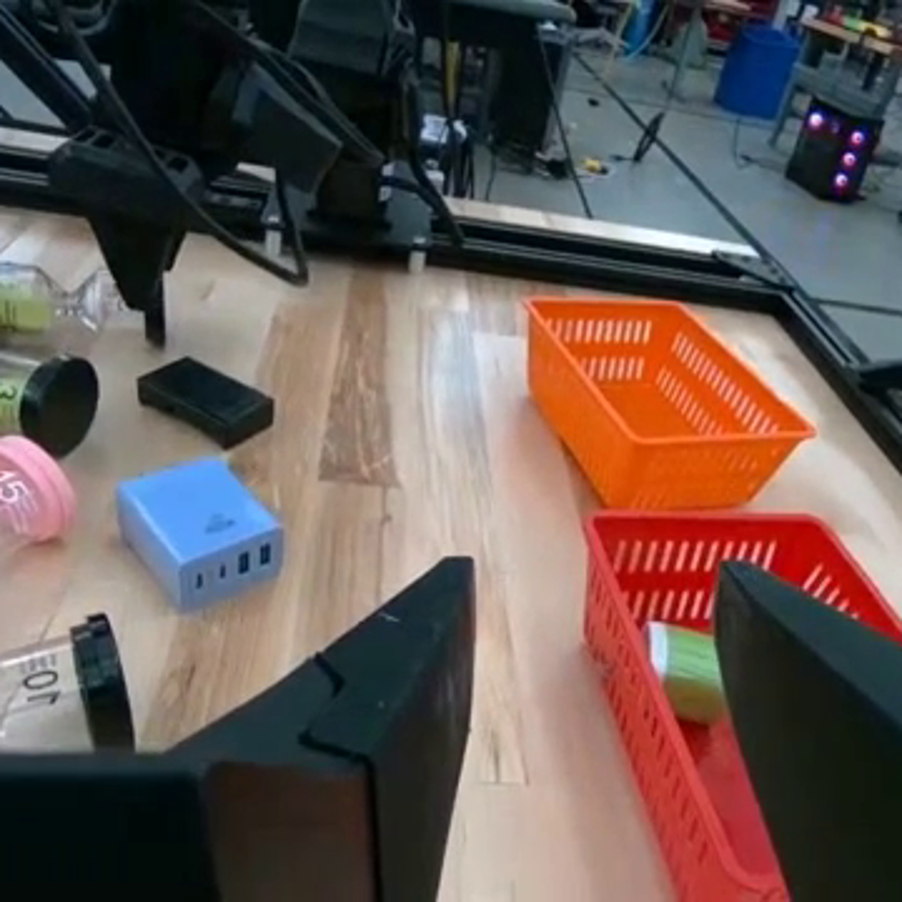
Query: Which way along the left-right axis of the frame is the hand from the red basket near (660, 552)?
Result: left
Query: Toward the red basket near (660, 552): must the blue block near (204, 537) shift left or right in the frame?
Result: right
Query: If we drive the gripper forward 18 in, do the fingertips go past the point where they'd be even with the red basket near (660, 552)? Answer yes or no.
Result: yes
